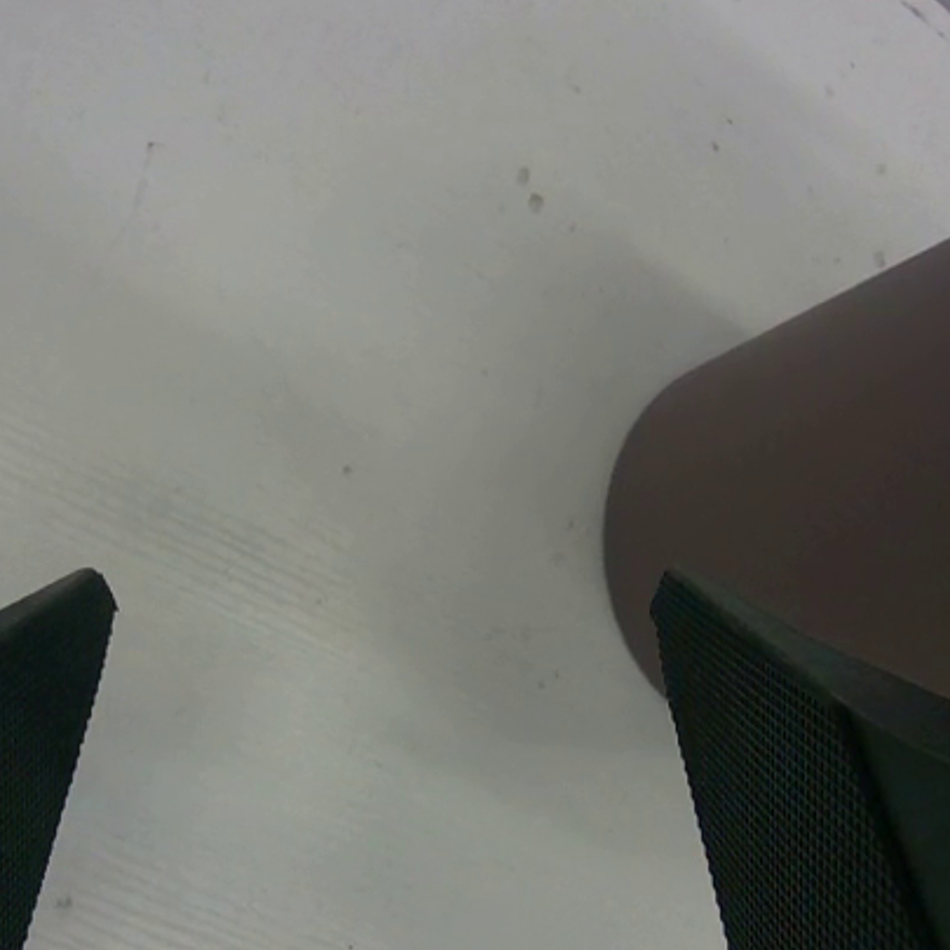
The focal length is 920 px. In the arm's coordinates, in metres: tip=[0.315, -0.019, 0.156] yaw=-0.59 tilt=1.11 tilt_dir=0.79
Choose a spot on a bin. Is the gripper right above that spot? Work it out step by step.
Bin: pixel (923, 458)
Where the gripper would land: (217, 667)
Offset right in the picture ≈ 0.131 m
Offset up in the picture ≈ 0.044 m
Picture right, in the arm's axes = (cos(yaw), sin(yaw)) = (cos(-0.59), sin(-0.59)) = (0.831, -0.556)
Picture up, in the arm's axes = (-sin(yaw), cos(yaw)) = (0.556, 0.831)
Move = offset right · picture right + offset up · picture up = 0.131 · (0.831, -0.556) + 0.044 · (0.556, 0.831) = (0.133, -0.036) m
New position = tip + move = (0.315, -0.019) + (0.133, -0.036) = (0.448, -0.055) m
Length of the move = √(0.133² + (-0.036)²) = 0.138 m
Lined up (within 0.02 m)? 0.138 ≥ 0.02, so no
